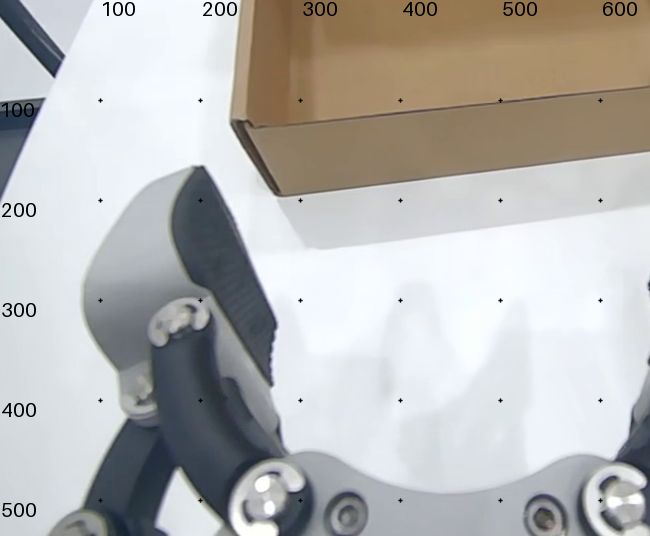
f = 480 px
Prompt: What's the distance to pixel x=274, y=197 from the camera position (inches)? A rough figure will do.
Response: 11

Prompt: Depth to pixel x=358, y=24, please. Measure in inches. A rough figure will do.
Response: 13

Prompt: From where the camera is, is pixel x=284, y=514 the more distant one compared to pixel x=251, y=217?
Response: no

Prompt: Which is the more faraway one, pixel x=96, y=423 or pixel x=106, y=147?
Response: pixel x=106, y=147

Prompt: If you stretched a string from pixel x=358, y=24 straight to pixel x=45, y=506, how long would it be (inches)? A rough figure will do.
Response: 13

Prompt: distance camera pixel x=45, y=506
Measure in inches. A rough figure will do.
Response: 9

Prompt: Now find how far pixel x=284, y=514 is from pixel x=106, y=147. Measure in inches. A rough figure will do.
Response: 12

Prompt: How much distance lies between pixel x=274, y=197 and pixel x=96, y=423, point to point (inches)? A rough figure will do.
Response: 5

